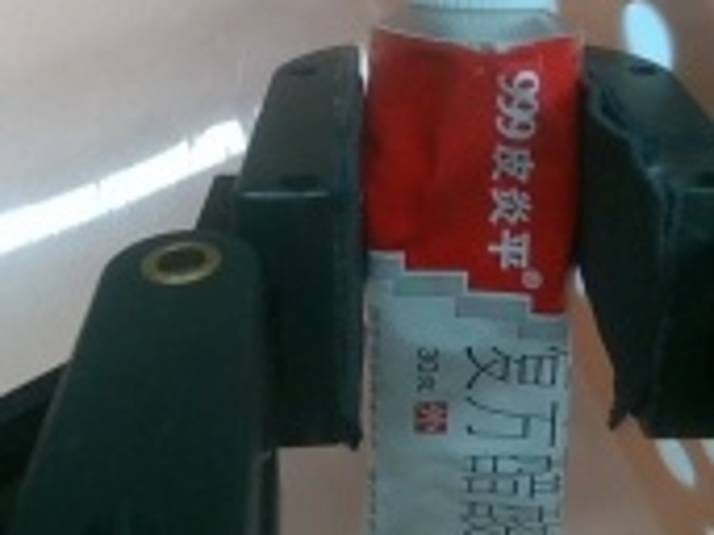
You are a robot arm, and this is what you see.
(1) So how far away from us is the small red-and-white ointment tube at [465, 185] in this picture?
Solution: about 3.6 in
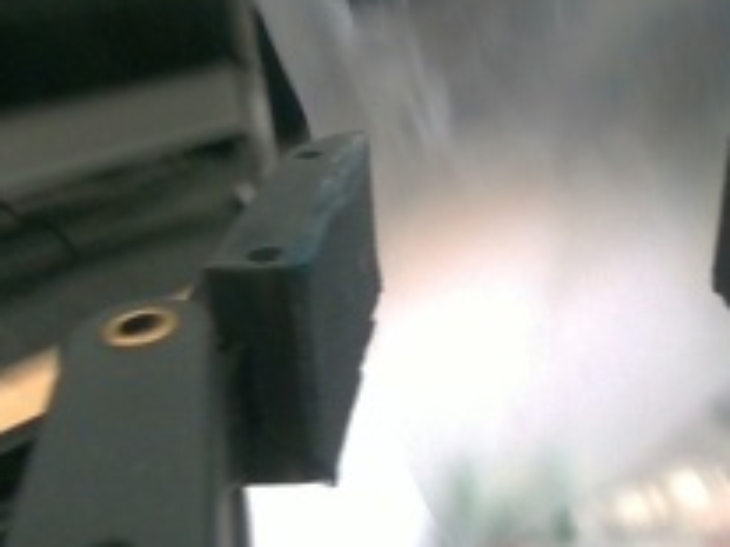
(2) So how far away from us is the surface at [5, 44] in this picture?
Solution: about 61.0 in
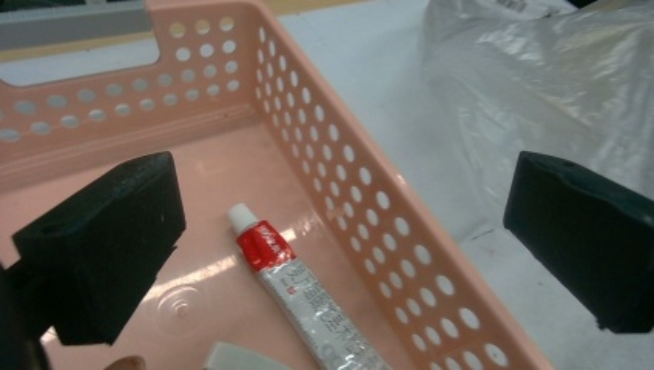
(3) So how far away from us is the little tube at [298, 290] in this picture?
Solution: about 7.0 in
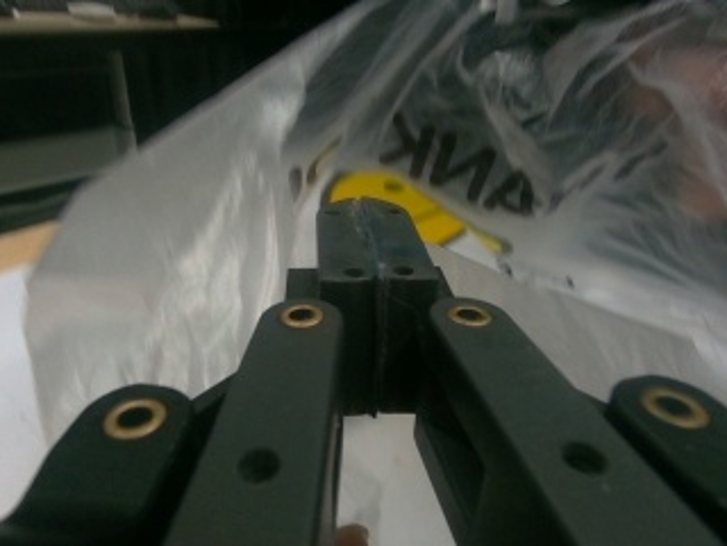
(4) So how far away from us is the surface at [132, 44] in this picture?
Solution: about 43.8 in
